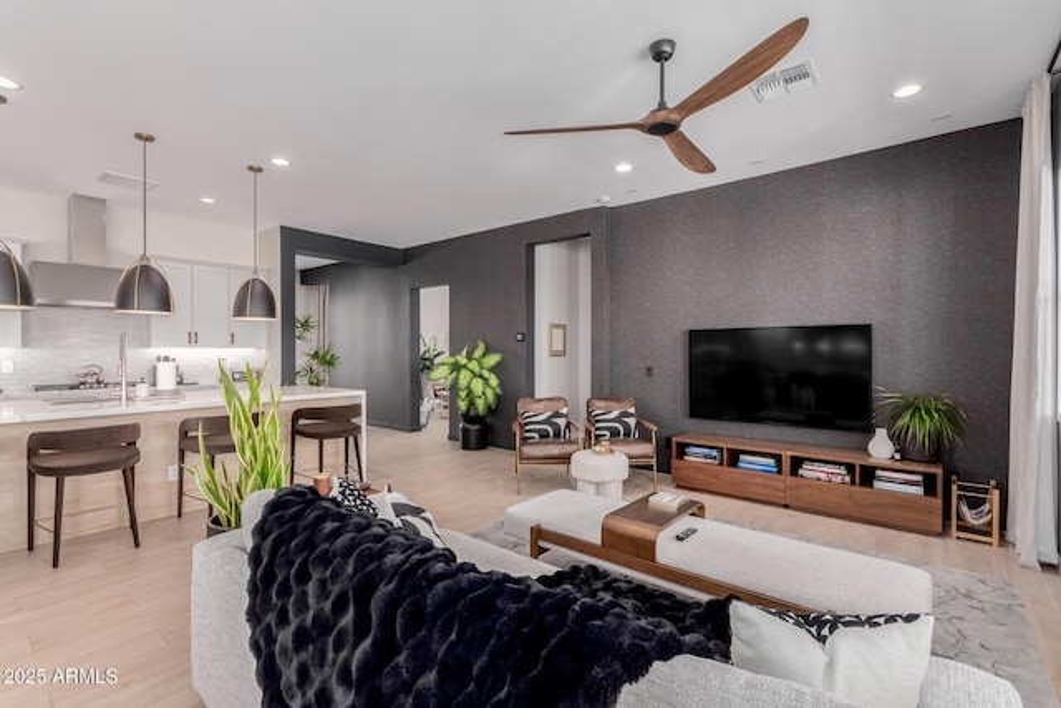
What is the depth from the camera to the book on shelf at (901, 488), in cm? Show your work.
Edge pixels: (873, 484), (924, 490)
Real size across the line of sight ≈ 35.7 cm
Apparent size = √((924 - 873)² + (490 - 484)²) = 51 px
Focal length ≈ 510 px
Depth = focal length × real size / apparent size = 510 × 35.7 / 51 = 357.0 cm
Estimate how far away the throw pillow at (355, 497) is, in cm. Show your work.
Edge pixels: (332, 487), (378, 511)
Real size across the line of sight ≈ 18.8 cm
Apparent size = √((378 - 332)² + (511 - 487)²) = 52 px
Depth = focal length × real size / apparent size = 510 × 18.8 / 52 = 184.4 cm
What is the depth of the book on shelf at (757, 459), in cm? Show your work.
Edge pixels: (738, 459), (777, 461)
Real size across the line of sight ≈ 32.7 cm
Apparent size = √((777 - 738)² + (461 - 459)²) = 39 px
Depth = focal length × real size / apparent size = 510 × 32.7 / 39 = 427.6 cm
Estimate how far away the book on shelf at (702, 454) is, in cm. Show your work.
Edge pixels: (682, 451), (722, 457)
Real size across the line of sight ≈ 34.9 cm
Apparent size = √((722 - 682)² + (457 - 451)²) = 40 px
Depth = focal length × real size / apparent size = 510 × 34.9 / 40 = 445.0 cm
